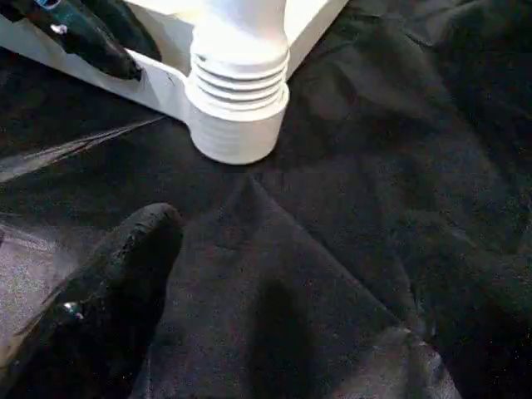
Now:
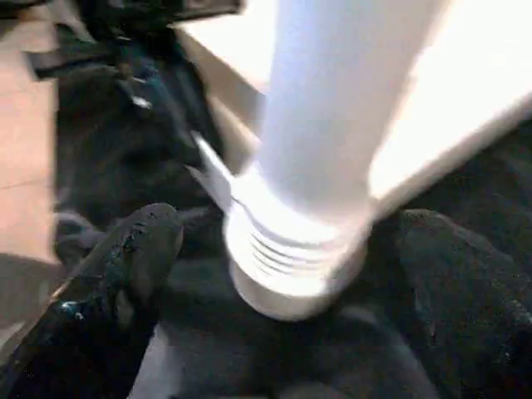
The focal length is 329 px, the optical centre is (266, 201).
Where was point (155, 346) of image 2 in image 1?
[67, 261]
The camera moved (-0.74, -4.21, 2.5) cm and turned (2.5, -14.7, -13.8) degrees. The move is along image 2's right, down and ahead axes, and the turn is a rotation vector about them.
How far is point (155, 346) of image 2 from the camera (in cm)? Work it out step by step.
Match in image 1: (67, 261)
Lens distortion: small
With the camera's turn undone = (67, 261) rotated by (-2.5, 14.7, 13.8) degrees = (158, 234)
Disparity in y = 234 - 346 = -112 px
Pixels from centre = 234 - 201 = 33 px
Depth = (focal length × move down - pixels from centre × move ahead) / disparity = (329 × (-4.21) - 33 × 2.5) / (-112) = (-1385.09 - 82.5) / (-112) = -1467.59 / (-112) = 13.1 cm
